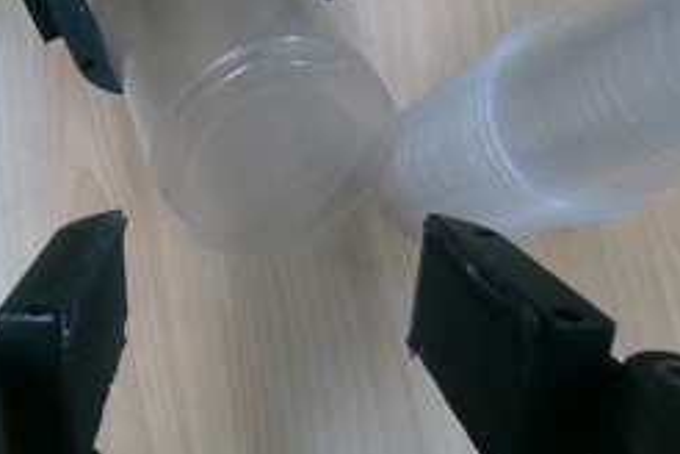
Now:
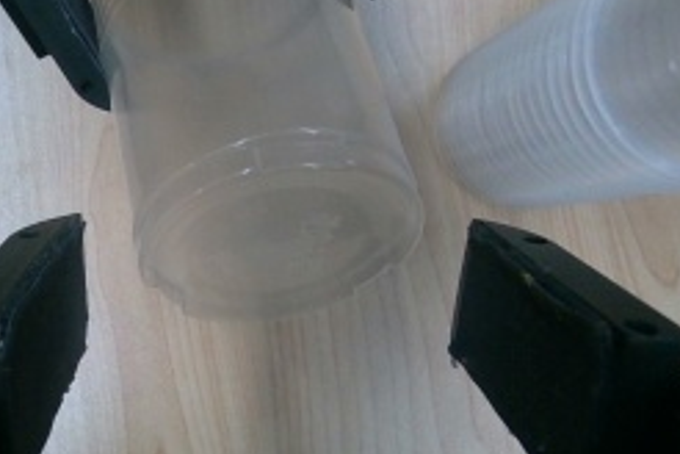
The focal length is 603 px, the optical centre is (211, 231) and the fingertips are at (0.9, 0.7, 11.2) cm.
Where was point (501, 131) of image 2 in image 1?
[430, 181]
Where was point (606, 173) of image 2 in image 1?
[517, 212]
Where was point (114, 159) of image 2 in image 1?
[89, 200]
